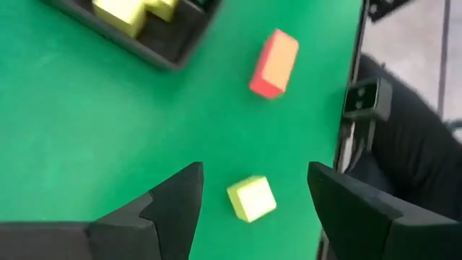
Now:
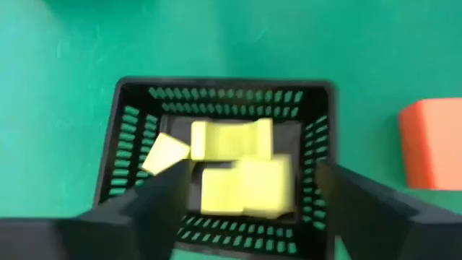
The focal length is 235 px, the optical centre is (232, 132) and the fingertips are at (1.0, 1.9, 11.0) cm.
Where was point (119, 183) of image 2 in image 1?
out of view
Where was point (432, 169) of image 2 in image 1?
[263, 71]
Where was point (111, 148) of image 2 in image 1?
out of view
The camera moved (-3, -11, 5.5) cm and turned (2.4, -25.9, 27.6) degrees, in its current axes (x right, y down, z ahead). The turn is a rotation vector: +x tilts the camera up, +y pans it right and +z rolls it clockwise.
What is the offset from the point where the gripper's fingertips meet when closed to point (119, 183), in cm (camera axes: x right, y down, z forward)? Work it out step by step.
In image 1: out of view, so can't triangulate
Depth: about 17.4 cm
Right of the camera: about -8.5 cm
Down from the camera: about 3.9 cm
Offset = (right, down, depth) - fingertips = (-8.5, 3.9, 17.4) - (1.0, 1.9, 11.0) = (-9.5, 2.0, 6.4) cm
If I closed now, would that point be between the fingertips? no
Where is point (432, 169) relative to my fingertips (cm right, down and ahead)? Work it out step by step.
In image 1: (263, 71)
Lens distortion: small
With the camera's turn undone = (263, 71) rotated by (-2.4, 25.9, -27.6) degrees = (344, 37)
Disparity in y = 37 - 169 = -132 px
Pixels from centre = 37 - 132 = -95 px
Depth = (focal length * move down - pixels from centre * move ahead) / disparity = (235 * (-11) - (-95) * 5.5) / (-132) = (-2585 - (-522.5)) / (-132) = -2062.5 / (-132) = 15.6 cm
Right of the camera = (x - centre x) * depth / focal length = (432 - 232) * 15.6 / 235 = 13.3 cm
Down from the camera = (y - centre y) * depth / focal length = (169 - 132) * 15.6 / 235 = 2.5 cm
Offset = (right, down, depth) - fingertips = (13.3, 2.5, 15.6) - (1.0, 1.9, 11.0) = (12.3, 0.6, 4.6) cm
If I closed now, would that point be between the fingertips? no
